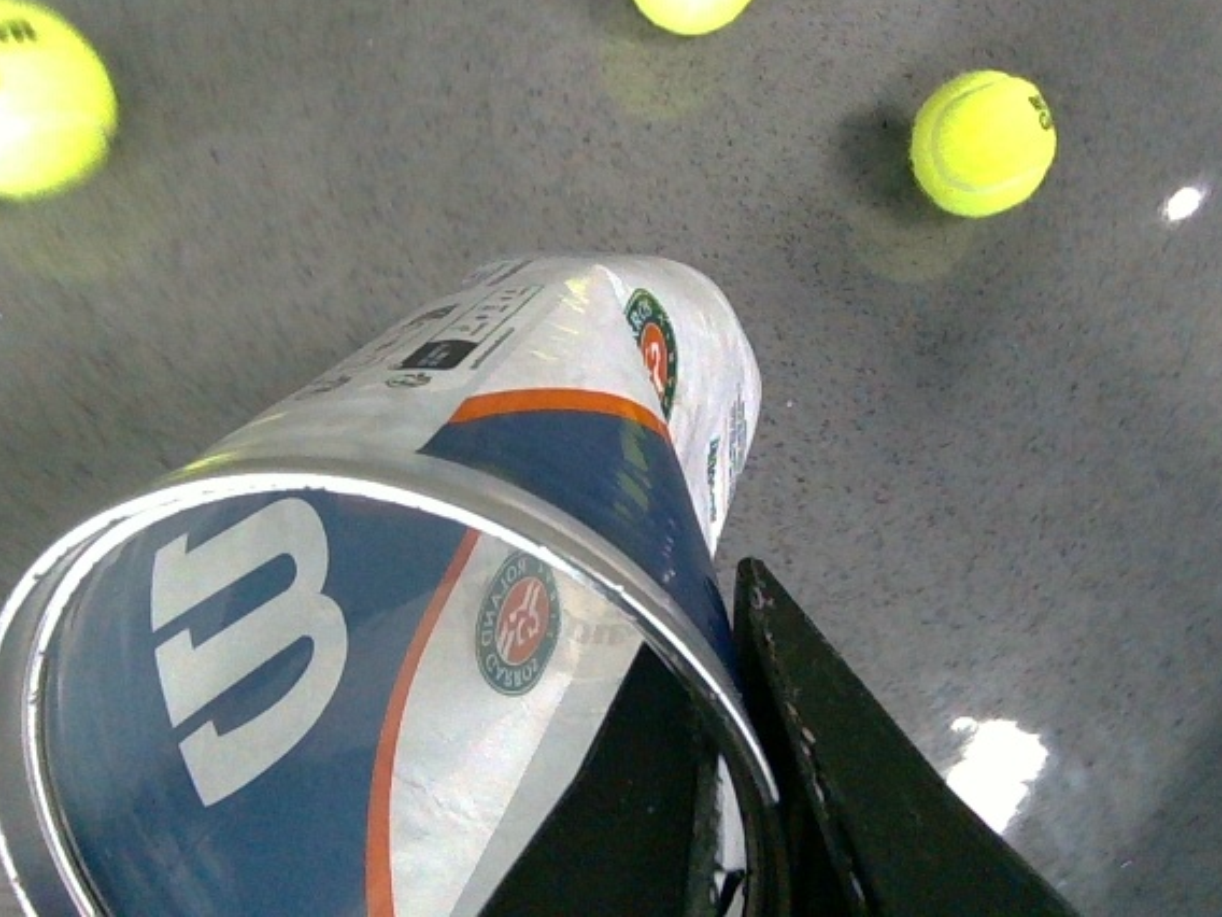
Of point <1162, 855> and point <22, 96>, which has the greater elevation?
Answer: Point <22, 96>.
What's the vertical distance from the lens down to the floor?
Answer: Approximately 0.330 m.
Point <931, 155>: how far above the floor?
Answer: Approximately 0.040 m.
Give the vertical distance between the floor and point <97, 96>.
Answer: Approximately 0.038 m.
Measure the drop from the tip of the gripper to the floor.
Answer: Approximately 0.233 m.
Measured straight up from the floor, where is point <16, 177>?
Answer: Approximately 0.029 m.
